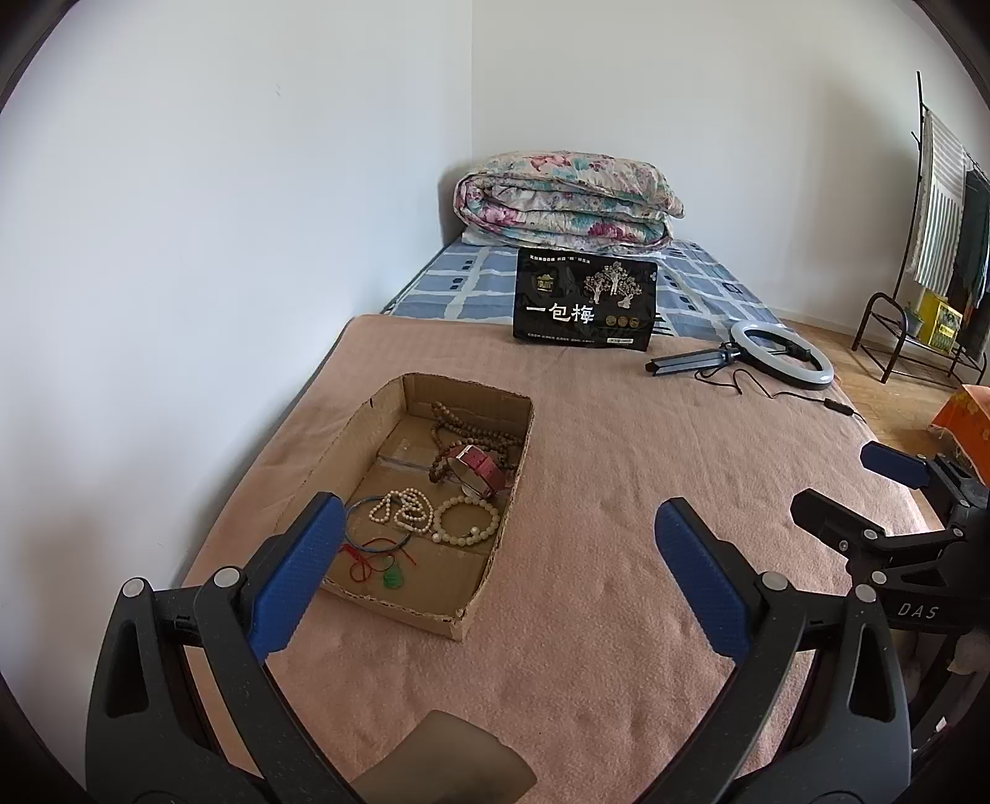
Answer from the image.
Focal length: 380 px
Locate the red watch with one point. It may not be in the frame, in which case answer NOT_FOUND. column 479, row 467
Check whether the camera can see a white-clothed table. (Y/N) N
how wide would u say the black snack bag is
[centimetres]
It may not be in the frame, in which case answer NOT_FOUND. That'd be about 15.1 centimeters.
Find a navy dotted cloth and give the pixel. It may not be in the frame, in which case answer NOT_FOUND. NOT_FOUND
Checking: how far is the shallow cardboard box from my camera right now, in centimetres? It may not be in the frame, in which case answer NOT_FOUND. I'd say 40.4 centimeters.
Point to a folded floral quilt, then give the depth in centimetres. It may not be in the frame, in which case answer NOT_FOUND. column 565, row 203, 108.8 centimeters
